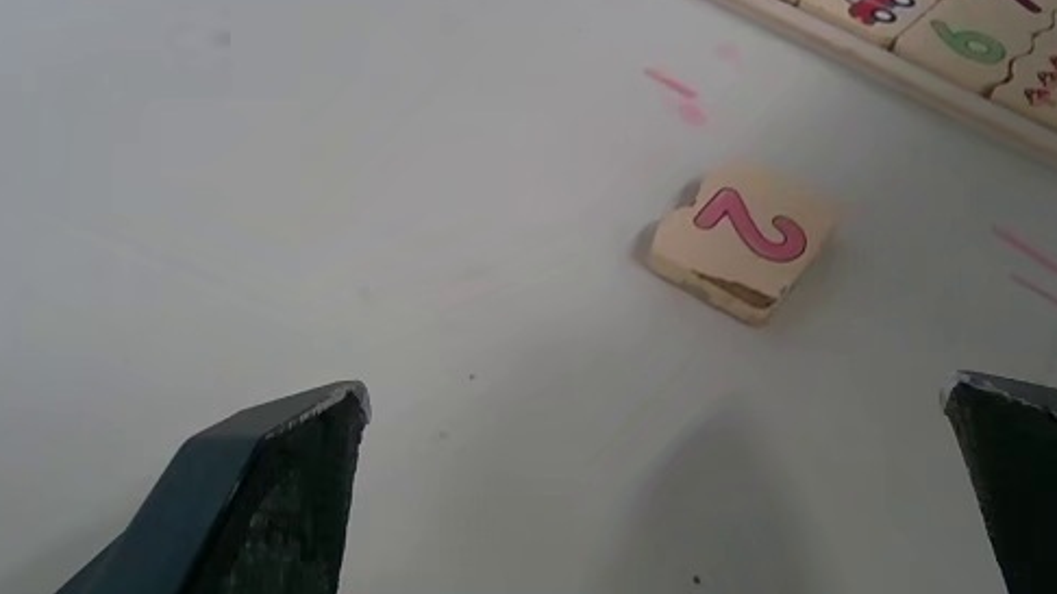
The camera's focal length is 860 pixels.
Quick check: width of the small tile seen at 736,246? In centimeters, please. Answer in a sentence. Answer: The physical width of the small tile seen at 736,246 comes out to 2.6 cm.
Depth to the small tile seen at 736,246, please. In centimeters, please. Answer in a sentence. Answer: Relative to the camera, the small tile seen at 736,246 sits at a depth of 16.5 cm.
